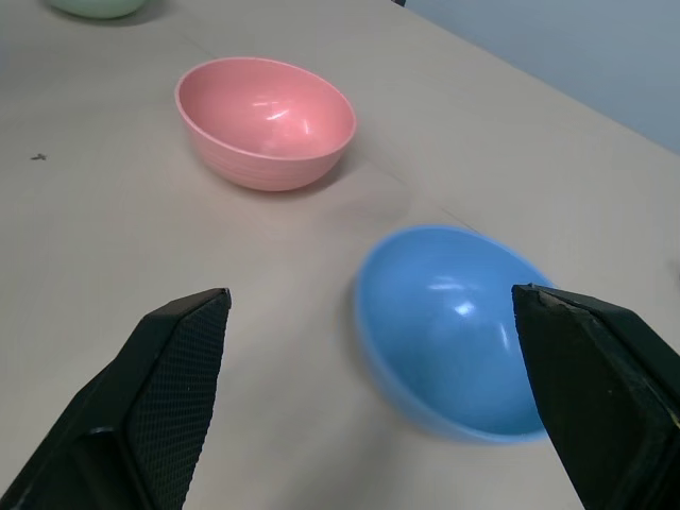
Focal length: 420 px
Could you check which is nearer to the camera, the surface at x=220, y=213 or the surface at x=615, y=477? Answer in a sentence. Pretty sure it's the surface at x=615, y=477.
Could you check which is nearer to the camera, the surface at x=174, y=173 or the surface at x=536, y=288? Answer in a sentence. Pretty sure it's the surface at x=536, y=288.
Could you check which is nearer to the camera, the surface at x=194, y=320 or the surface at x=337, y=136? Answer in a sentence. Pretty sure it's the surface at x=194, y=320.
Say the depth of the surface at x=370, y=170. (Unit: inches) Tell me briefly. About 15.2 inches from the camera.
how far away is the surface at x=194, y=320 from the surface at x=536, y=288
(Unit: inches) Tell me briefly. 2.9 inches
